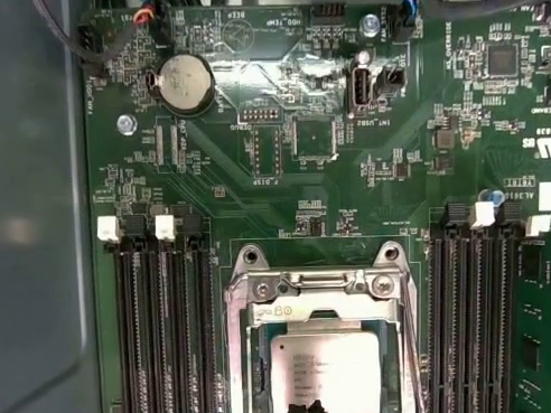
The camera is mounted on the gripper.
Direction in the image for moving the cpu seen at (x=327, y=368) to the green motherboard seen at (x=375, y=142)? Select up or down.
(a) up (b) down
a
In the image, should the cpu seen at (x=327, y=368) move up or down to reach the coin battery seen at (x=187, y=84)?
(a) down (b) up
b
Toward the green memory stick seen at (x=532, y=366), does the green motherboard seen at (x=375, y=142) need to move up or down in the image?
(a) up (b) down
b
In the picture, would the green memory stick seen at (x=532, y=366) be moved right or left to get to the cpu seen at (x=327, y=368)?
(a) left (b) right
a
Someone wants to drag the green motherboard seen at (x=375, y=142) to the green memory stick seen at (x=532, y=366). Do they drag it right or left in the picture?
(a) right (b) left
a
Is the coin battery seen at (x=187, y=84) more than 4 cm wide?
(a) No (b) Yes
a
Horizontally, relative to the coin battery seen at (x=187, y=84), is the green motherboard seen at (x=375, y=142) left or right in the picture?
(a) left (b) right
b
